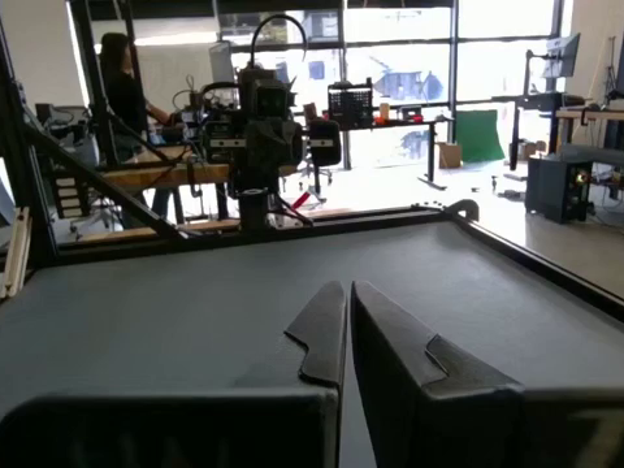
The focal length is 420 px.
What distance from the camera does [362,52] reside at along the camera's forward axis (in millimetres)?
4383

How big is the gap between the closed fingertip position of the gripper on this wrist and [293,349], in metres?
0.039

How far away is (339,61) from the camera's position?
4354 mm

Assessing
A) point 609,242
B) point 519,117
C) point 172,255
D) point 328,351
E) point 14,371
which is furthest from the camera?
point 519,117

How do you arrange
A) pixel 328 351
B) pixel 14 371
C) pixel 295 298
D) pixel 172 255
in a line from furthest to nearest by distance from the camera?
pixel 172 255, pixel 295 298, pixel 14 371, pixel 328 351

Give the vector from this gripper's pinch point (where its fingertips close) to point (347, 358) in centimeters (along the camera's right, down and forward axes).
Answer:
(2.2, 9.5, 28.2)

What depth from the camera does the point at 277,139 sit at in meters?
0.546

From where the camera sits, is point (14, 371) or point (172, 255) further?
point (172, 255)

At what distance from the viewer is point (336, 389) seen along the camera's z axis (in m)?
0.059

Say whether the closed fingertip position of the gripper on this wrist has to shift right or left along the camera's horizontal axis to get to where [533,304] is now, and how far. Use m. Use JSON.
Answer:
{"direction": "right", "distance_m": 0.242}

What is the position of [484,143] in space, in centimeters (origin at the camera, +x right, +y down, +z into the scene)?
(186.7, -98.1, 461.5)

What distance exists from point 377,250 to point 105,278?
0.416 metres

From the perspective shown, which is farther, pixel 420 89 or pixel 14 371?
pixel 420 89

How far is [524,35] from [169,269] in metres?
5.160

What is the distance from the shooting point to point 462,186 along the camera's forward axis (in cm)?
423.4

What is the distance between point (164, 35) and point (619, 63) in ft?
12.992

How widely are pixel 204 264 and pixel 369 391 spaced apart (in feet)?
2.000

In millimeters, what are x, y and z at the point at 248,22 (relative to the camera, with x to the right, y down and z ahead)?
(-588, -1968, 3967)

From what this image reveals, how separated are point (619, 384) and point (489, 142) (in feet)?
15.482

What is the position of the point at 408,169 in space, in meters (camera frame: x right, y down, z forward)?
(1.010, -0.673, 4.463)

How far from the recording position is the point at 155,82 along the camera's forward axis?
3869 millimetres

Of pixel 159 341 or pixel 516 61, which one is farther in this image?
pixel 516 61

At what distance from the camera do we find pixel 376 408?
8.2 centimetres

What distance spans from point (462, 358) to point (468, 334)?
15.63 inches

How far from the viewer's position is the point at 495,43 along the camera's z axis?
4556 mm

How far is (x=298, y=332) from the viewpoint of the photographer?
2.99 inches

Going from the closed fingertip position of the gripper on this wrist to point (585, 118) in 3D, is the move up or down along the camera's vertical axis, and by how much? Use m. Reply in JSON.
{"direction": "up", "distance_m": 0.914}
